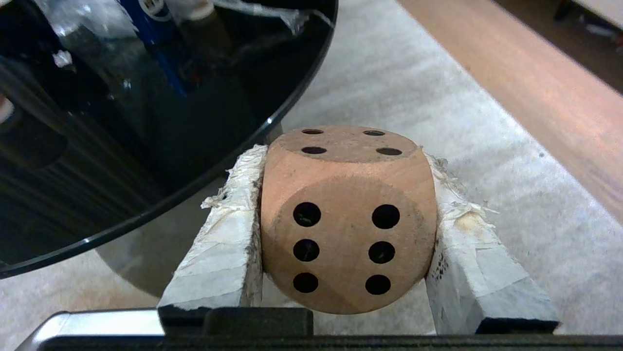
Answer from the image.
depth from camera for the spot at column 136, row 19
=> 47.0 centimetres.
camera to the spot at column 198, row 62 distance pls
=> 47.4 centimetres.
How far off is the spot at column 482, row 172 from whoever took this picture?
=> 79.7 centimetres.
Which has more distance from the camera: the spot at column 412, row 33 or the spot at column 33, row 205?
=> The spot at column 412, row 33.
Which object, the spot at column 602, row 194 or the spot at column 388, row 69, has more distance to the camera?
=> The spot at column 388, row 69.
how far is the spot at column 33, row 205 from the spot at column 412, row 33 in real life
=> 115.8 centimetres.
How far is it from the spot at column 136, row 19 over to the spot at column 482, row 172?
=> 80.6 centimetres.
